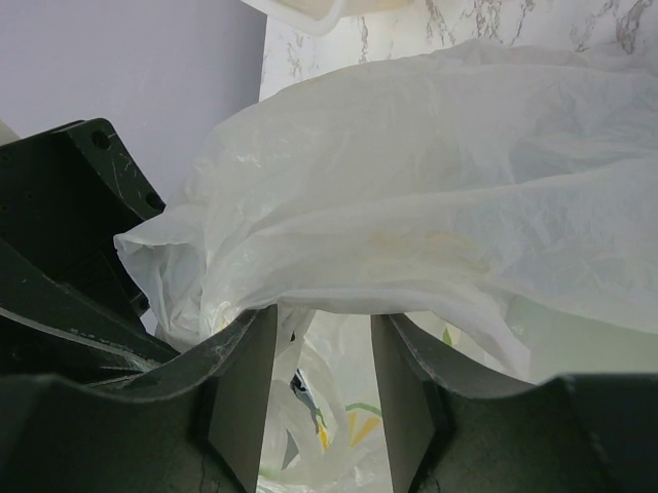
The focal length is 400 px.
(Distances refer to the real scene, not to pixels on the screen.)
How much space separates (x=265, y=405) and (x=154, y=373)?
57mm

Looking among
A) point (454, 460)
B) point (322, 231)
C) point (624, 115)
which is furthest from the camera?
point (624, 115)

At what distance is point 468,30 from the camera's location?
0.34 m

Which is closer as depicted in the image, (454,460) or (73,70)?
(454,460)

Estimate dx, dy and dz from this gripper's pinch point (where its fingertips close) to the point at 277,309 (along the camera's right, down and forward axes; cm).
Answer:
(-1.6, 0.2, -0.3)

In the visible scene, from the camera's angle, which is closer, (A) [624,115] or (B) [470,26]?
(A) [624,115]

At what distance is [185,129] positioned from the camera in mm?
699

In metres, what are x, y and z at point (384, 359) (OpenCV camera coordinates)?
(0.017, 0.034, 0.123)

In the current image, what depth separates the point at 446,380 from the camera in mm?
73

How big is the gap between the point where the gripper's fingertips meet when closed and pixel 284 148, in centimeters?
6.1

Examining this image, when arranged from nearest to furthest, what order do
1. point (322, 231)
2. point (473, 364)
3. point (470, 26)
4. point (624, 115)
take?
point (473, 364) < point (322, 231) < point (624, 115) < point (470, 26)

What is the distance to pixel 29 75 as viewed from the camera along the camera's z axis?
1.797 feet

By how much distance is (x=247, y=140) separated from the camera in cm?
15.7

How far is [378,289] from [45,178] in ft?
0.45

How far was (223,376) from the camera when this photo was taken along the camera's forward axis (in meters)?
0.08

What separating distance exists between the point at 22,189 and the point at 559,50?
32.7 centimetres

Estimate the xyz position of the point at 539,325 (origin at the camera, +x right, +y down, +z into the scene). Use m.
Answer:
(0.152, 0.055, 0.286)

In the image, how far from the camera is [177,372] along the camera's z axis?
0.08 meters

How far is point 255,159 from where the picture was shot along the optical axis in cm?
15.4

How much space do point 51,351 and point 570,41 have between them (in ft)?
1.14

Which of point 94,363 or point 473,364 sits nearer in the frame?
point 473,364

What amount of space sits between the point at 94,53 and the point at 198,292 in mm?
585

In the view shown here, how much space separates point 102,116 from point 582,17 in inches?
24.90

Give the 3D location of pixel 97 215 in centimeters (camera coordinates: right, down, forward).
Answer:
(-10.1, -1.4, 17.5)

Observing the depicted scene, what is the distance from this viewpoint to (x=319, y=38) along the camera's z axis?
0.51 meters

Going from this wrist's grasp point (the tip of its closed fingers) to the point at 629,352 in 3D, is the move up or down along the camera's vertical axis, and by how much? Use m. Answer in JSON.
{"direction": "down", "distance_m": 0.048}

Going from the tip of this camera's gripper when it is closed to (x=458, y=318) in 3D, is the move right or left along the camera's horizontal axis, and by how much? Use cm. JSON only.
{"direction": "right", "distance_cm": 4.4}
